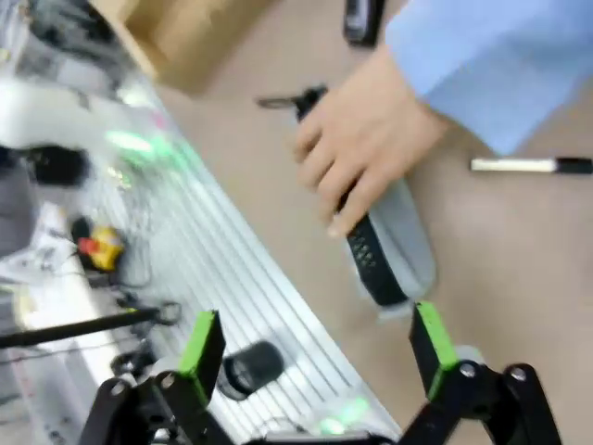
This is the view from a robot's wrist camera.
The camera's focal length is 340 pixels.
How far is the marker pen seen at (x=528, y=166) from me, looking through this camera? Answer in mm. Digits only.
=> 267
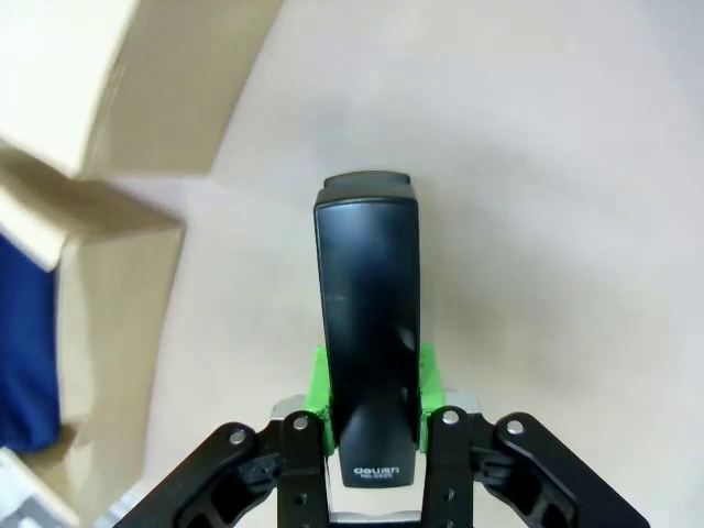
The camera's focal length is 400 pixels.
How far is the black stapler seen at (x=366, y=297) from me, looking through this camera? Answer in mm. Digits only.
=> 111
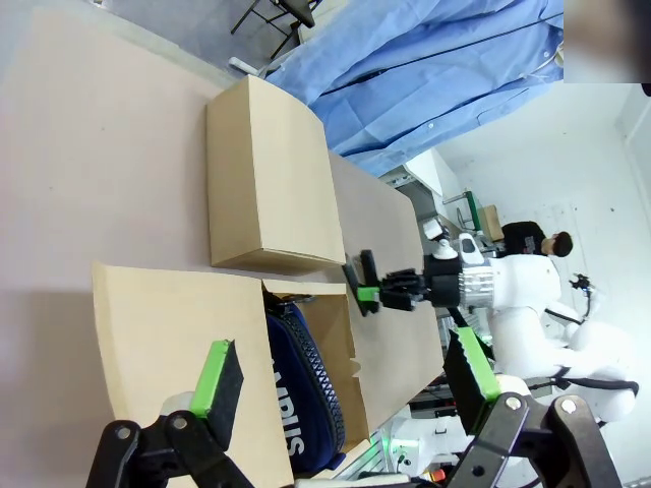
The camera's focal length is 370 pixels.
How far is the pouch seen at (x=305, y=402) from me, looking through this camera? Answer in mm. Digits only.
=> 381
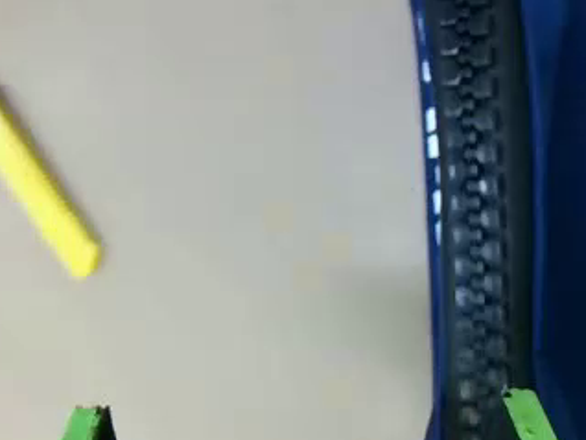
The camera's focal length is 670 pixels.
How far is the table seen at (x=225, y=69) from me, looking through this camera? Answer in mm. Digits only.
=> 300
